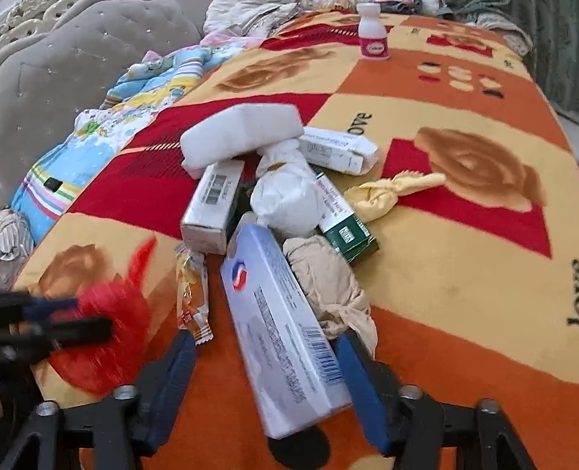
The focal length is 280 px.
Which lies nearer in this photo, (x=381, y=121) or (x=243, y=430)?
(x=243, y=430)

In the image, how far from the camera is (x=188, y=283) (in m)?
0.176

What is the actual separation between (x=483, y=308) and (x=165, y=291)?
0.724ft

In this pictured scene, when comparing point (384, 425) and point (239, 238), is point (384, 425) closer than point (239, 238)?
Yes

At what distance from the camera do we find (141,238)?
0.241 metres

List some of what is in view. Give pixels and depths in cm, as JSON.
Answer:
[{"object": "small bottle", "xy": [373, 33], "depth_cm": 37.5}, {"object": "white foam block", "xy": [241, 134], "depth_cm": 16.5}, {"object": "tufted headboard", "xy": [43, 97], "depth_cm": 72.2}, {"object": "long blue-and-white box", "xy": [283, 333], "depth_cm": 12.2}]

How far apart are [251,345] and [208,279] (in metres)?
0.075

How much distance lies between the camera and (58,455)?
0.037m

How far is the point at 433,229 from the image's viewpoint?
18.3 cm

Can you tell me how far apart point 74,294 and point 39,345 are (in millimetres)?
161

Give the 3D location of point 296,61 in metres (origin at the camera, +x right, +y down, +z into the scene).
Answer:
(0.020, -0.313, 0.446)

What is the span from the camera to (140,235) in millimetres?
245

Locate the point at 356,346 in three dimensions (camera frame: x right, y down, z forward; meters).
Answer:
(0.026, 0.042, 0.101)

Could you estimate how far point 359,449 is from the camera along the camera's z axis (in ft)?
0.360

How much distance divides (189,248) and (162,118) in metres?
0.353

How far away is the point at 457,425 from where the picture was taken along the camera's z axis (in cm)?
6.1

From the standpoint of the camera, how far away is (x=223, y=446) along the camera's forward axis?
0.398ft

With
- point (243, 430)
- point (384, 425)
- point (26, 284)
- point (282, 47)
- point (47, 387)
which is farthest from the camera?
point (282, 47)
